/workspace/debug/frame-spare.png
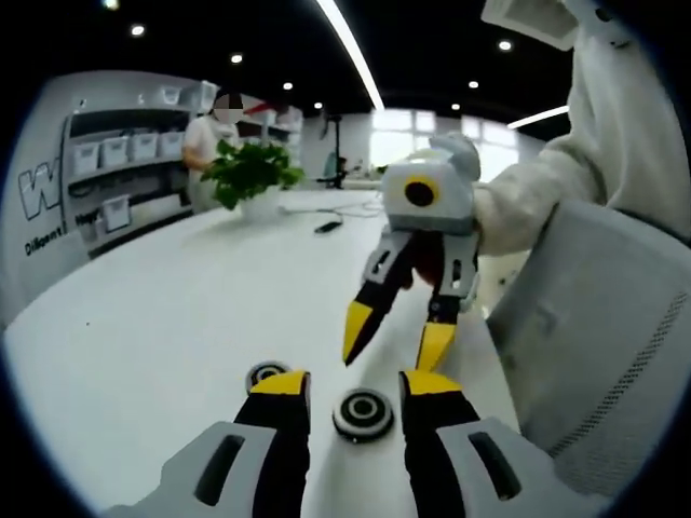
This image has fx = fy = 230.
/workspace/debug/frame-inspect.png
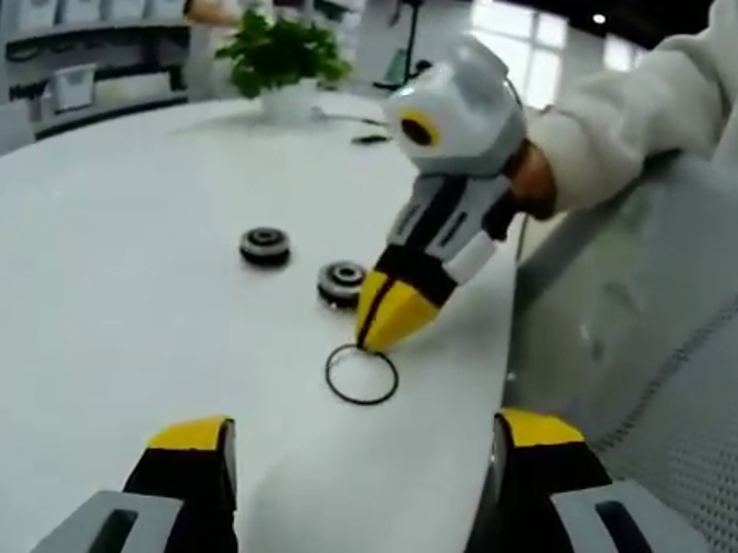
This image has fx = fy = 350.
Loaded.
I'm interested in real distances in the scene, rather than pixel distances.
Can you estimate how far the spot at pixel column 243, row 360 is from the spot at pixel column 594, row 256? 298 millimetres
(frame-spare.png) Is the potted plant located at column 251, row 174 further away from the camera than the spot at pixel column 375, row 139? no
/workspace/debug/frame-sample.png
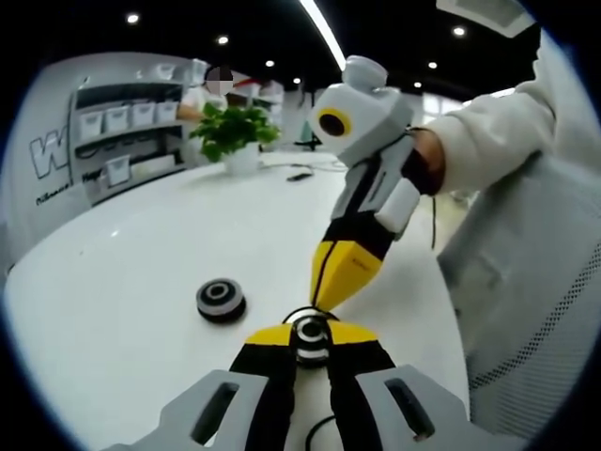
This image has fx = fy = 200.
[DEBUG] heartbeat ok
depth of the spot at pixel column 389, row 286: 184 millimetres
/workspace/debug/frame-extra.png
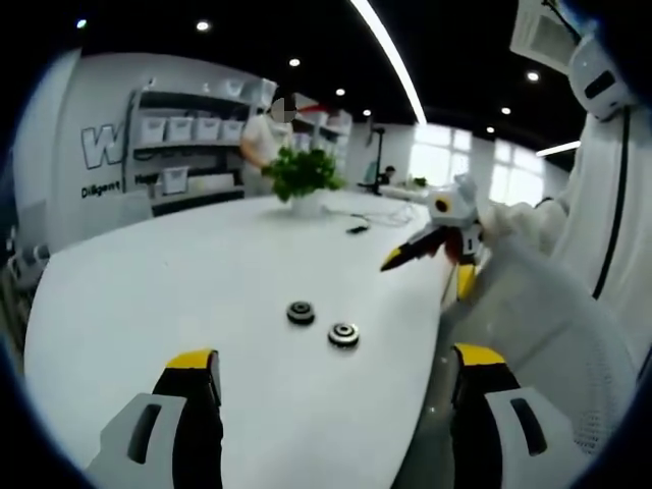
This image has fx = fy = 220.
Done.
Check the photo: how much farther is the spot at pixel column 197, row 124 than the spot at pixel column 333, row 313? 1240 millimetres
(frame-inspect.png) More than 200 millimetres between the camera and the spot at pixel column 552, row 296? yes
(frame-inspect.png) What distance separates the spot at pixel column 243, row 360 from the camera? 195 millimetres
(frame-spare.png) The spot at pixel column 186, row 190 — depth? 2155 millimetres
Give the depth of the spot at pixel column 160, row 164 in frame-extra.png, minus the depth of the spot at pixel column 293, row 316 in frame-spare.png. 1503 millimetres
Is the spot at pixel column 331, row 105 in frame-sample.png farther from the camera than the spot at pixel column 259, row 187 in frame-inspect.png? no
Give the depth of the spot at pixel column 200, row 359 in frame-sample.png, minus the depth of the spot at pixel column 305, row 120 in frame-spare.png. -4404 millimetres
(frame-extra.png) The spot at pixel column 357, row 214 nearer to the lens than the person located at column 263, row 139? yes
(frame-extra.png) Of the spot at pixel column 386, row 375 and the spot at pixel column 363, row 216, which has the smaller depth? the spot at pixel column 386, row 375
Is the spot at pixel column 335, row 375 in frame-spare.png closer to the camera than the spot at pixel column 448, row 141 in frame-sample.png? no
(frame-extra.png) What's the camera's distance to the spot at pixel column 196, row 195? 1936 millimetres
